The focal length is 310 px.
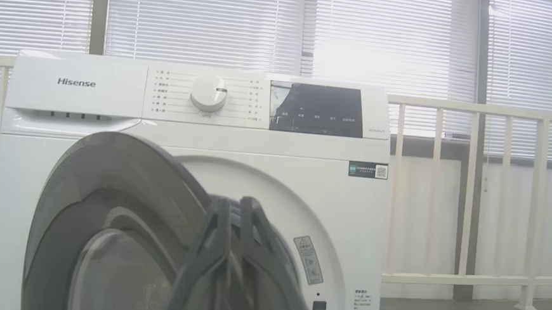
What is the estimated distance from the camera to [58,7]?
4.821 ft

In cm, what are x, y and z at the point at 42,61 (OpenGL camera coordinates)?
(-35.2, 14.2, -44.0)

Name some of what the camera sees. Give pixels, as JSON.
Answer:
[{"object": "door", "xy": [110, 232]}]

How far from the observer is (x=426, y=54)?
5.892 feet

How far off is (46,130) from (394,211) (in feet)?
4.990

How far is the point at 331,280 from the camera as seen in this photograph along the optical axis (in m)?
0.509

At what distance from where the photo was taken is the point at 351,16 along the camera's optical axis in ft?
5.715

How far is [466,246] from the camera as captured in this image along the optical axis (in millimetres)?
1590

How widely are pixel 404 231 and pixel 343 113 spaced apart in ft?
4.277

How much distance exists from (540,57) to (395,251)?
140.9cm

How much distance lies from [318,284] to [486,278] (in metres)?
1.550

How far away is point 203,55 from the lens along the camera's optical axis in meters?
1.613

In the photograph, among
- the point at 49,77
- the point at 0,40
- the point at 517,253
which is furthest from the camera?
the point at 517,253

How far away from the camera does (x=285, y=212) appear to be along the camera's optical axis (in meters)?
0.502

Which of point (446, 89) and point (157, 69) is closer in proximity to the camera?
point (157, 69)

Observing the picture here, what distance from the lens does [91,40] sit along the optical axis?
1486mm

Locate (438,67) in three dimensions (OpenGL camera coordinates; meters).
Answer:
(0.878, 0.472, -1.804)

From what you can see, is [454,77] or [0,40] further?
[454,77]
